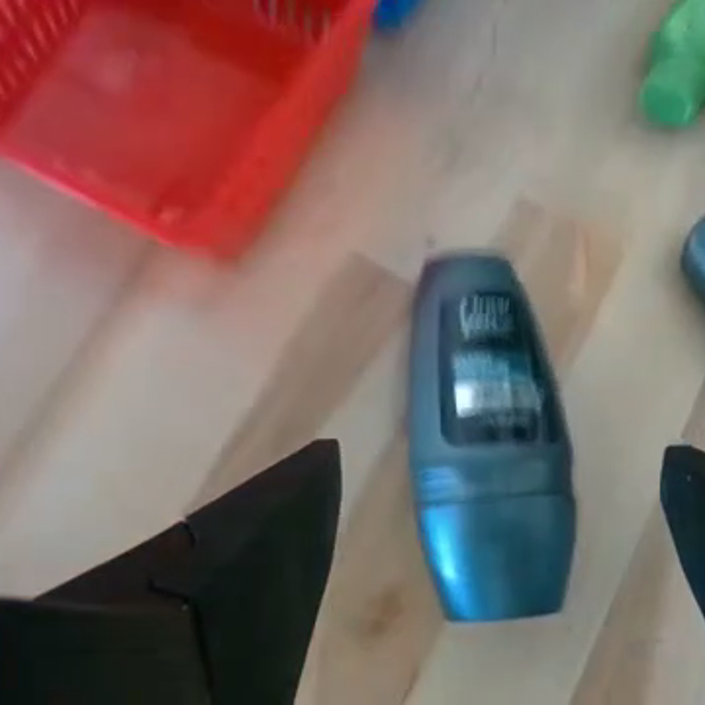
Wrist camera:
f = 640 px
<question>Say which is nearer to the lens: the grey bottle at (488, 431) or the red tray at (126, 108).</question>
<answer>The grey bottle.</answer>
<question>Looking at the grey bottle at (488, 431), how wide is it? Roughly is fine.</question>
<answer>5 centimeters.</answer>
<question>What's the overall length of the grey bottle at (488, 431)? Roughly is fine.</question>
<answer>11 centimeters.</answer>
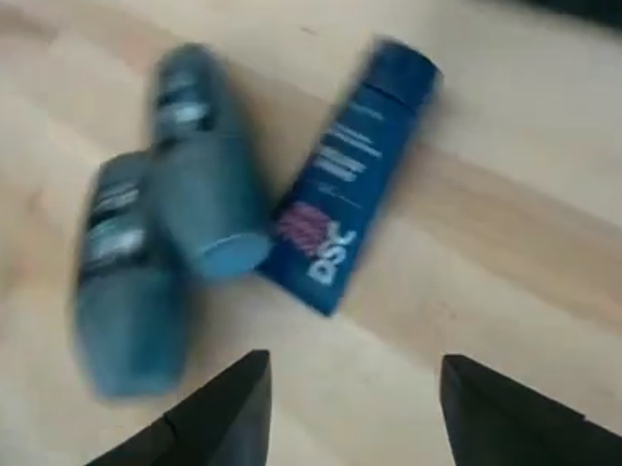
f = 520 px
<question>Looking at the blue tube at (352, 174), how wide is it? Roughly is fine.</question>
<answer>3 centimeters.</answer>
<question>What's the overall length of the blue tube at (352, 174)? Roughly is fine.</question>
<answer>10 centimeters.</answer>
